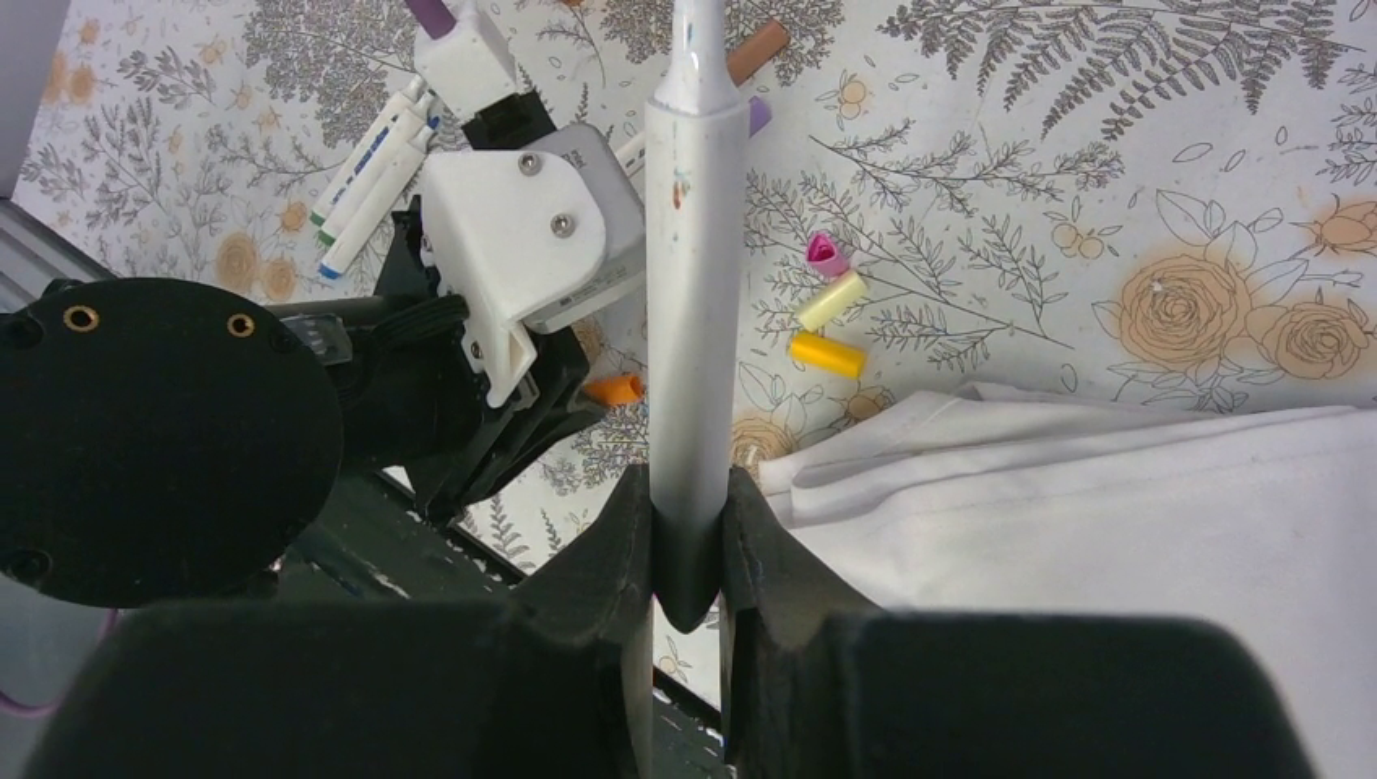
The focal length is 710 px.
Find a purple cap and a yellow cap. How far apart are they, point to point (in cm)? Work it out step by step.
Purple cap: at (828, 260), depth ~ 27.4 cm
Yellow cap: at (819, 352), depth ~ 29.3 cm
Gap in the image plane ~ 3.5 cm
Depth gap = 29.3 - 27.4 = 1.9 cm
Straight-line distance = sqrt(gap in the image plane**2 + depth gap**2) = sqrt(3.5**2 + 1.9**2) = 4.0 cm
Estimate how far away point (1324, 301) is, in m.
0.238
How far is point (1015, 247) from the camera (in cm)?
27.5
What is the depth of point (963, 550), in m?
0.261
